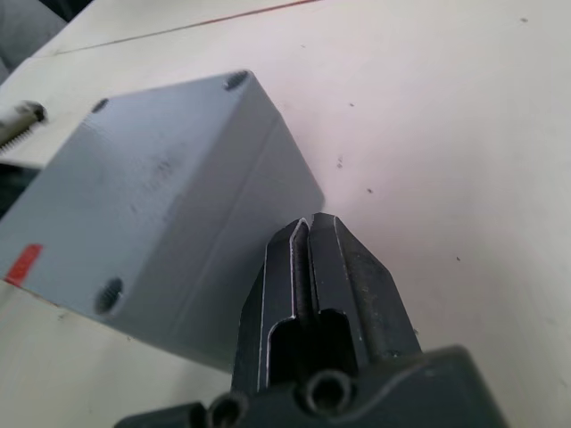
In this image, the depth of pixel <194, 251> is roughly 2.9 in.
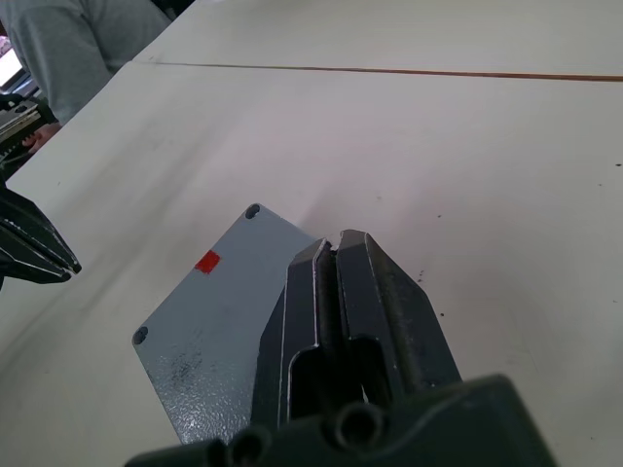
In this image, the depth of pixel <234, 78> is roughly 14.2 in.
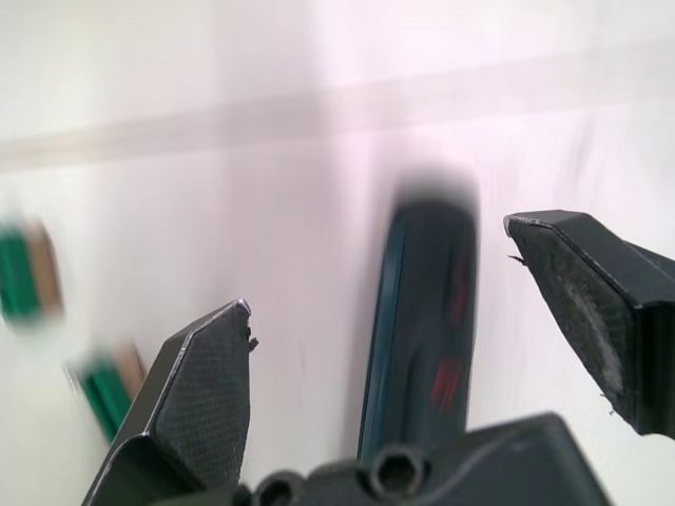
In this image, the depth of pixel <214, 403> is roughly 3.1 in.
